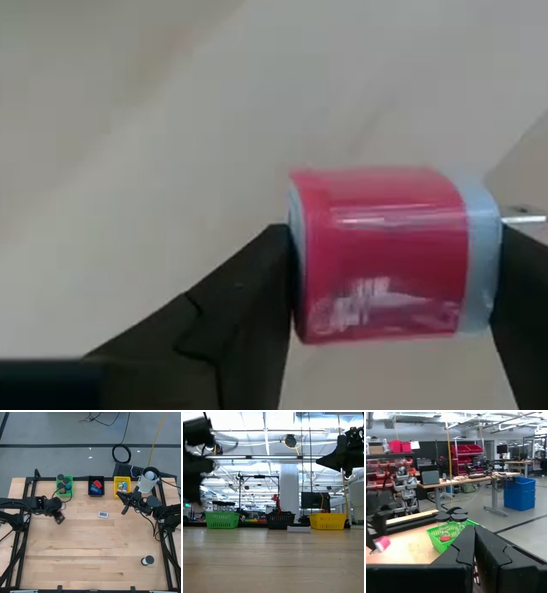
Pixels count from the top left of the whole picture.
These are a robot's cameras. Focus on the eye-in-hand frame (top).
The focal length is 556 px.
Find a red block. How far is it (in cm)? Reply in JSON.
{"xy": [388, 254], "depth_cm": 9.3}
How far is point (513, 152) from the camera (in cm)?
16.7
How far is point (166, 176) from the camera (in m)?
0.164
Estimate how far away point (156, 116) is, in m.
0.165
